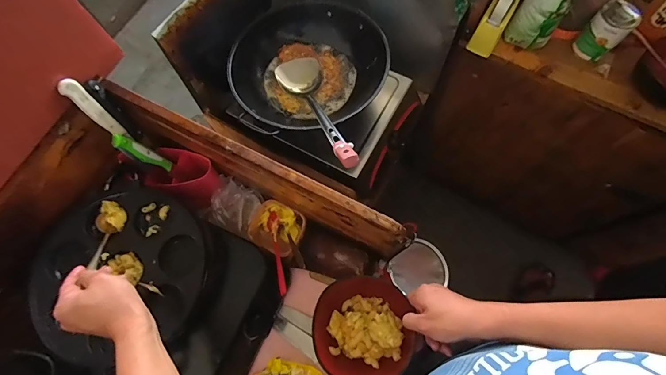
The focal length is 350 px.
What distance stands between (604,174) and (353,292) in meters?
0.775

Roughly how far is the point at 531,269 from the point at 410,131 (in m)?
0.760

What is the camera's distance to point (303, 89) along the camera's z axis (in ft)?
2.396

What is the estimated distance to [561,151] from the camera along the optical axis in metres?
0.953

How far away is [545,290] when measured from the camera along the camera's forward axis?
1.392 metres

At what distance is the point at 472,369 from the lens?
0.371m

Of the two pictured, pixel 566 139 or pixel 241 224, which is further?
pixel 566 139

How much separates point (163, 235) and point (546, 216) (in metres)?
1.141

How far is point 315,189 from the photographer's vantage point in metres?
0.508

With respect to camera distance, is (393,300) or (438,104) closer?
(393,300)

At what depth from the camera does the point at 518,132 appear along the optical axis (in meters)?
1.004

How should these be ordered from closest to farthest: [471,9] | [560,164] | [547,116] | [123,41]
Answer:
[471,9] < [547,116] < [560,164] < [123,41]

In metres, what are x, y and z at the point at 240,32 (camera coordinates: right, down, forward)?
(-0.187, -0.312, 0.703)

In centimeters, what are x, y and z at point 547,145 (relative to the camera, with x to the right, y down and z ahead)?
(59.7, -11.6, 97.0)

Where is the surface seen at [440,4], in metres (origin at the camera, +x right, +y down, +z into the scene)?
(0.209, -0.356, 0.677)

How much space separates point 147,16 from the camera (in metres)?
1.882

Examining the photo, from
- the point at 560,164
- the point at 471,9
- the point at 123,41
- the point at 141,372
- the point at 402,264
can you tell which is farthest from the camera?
the point at 123,41

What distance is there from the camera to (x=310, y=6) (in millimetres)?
732

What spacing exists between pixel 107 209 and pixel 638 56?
3.562 feet

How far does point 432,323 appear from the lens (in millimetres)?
447

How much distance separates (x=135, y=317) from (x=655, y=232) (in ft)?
4.010

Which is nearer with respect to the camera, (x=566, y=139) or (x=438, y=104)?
(x=566, y=139)

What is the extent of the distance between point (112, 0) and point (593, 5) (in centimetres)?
227.9
